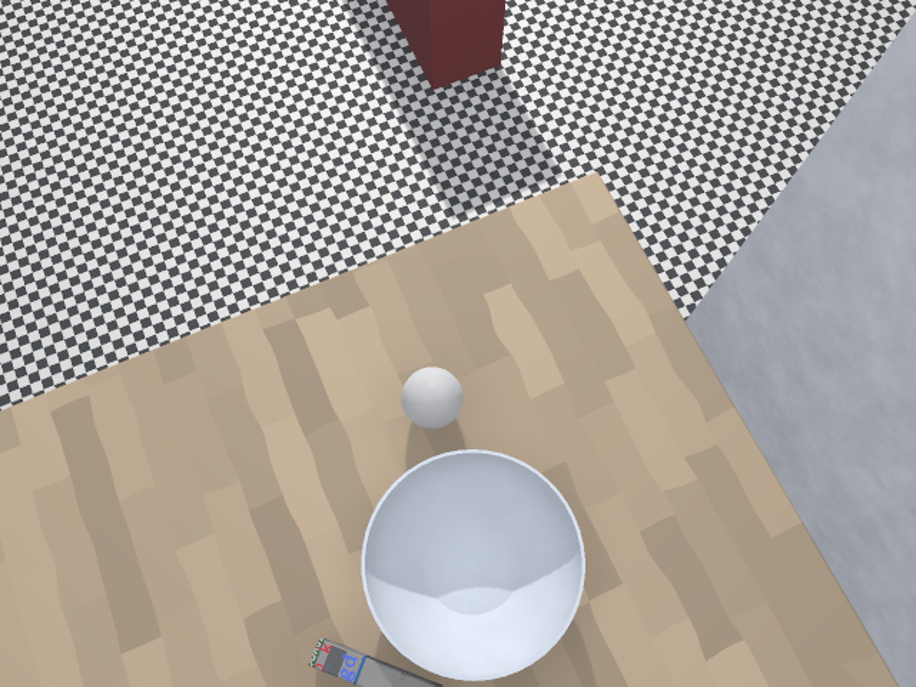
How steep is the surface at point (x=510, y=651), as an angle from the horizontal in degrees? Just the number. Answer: 48
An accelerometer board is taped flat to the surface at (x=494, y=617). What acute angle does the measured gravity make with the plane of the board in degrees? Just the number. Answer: 63
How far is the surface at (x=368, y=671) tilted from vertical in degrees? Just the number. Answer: 90
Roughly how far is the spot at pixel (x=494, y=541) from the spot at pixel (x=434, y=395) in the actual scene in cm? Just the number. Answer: 10.7
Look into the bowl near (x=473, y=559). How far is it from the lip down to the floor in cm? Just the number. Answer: 3.8
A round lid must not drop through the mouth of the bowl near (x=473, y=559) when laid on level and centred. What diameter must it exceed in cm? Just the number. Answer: 13.5
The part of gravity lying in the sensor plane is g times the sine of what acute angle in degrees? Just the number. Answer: 20
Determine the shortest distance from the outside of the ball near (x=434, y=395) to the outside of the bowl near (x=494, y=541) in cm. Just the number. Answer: 2.5
